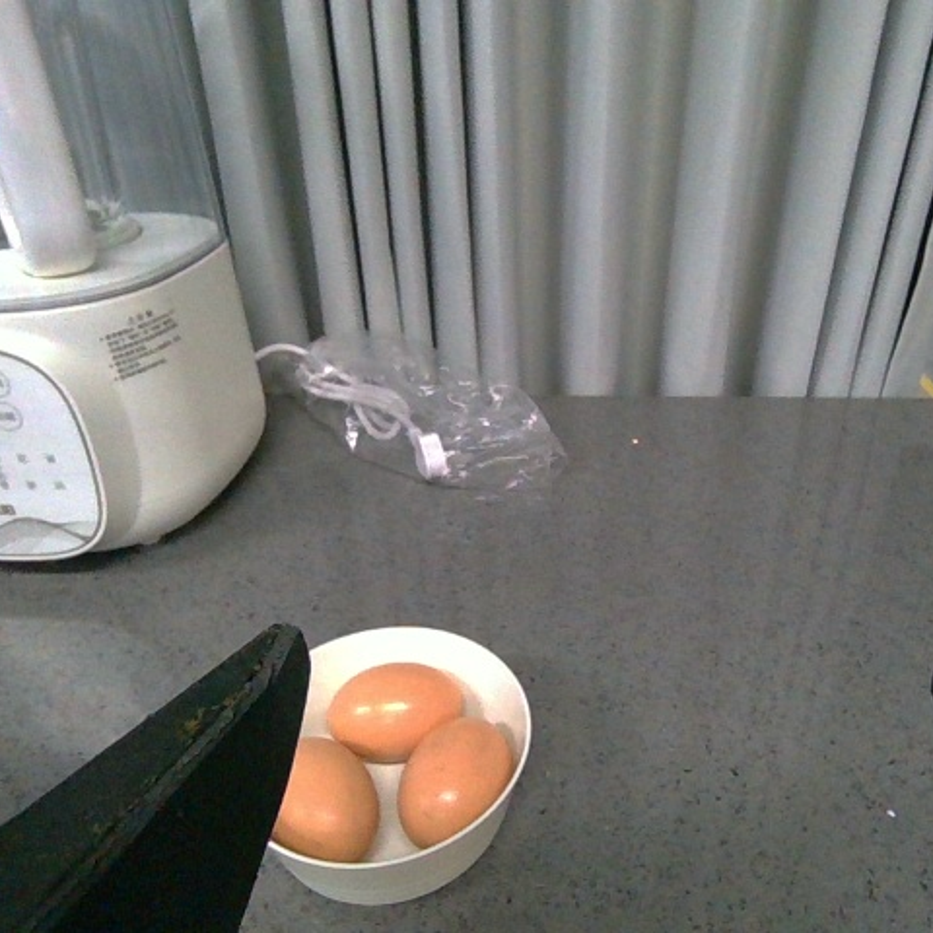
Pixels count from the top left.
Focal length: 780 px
(1) To line the hand up with the bowl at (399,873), how far left or right, and how far up or down, in millimeters? Roughly is fine. Use signs: + is right and up.
Solution: [-59, -183]
(2) Along the gripper's pointing direction, how far is the fingertip plane from the bowl, in millimeters? Roughly is fine.
Solution: 86
